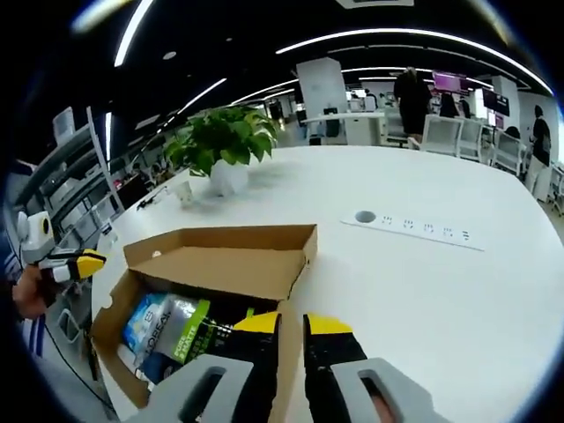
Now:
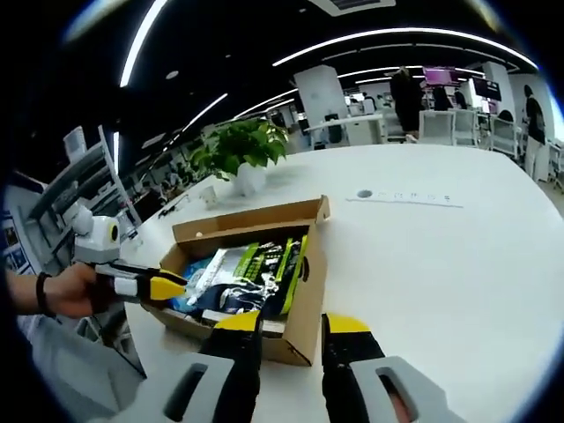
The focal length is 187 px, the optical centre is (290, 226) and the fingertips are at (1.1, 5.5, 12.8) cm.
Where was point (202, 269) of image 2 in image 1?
[156, 305]
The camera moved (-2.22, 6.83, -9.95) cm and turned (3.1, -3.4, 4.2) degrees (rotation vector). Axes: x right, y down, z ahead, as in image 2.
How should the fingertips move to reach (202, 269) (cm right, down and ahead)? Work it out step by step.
Match in image 1: (156, 305)
Lens distortion: too large to triangulate
Depth ~ 32.4 cm
Right of the camera ~ -17.0 cm
Down from the camera ~ 8.2 cm
From the fingertips = (right, down, depth) - fingertips = (-17.0, 8.2, 32.4) - (1.1, 5.5, 12.8) = (-18.1, 2.7, 19.6) cm
Is that point where the fingertips would close? no
